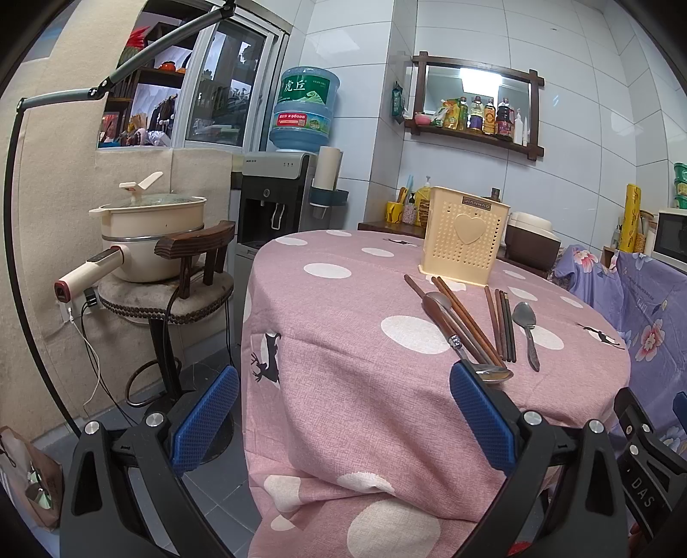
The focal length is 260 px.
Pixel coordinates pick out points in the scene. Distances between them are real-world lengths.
The estimated distance from the point at (381, 225) to the point at (234, 201) is 64.6 centimeters.
The range from the camera to the point at (222, 471) is 60.1 centimeters.
Between the point at (167, 105) and the point at (469, 83), the distance is 148.9 centimeters.
The image puts the point at (234, 201) at a depth of 103.2 centimeters.
The distance from the camera to the point at (167, 105) is 66.2 centimeters.
Of the pair the point at (469, 83) and the point at (185, 190), the one farther out is the point at (469, 83).
The point at (471, 103) is at a depth of 102.6 centimeters.
In the real scene, the point at (471, 103) and the point at (185, 190) are separated by 142.6 centimeters, point to point.
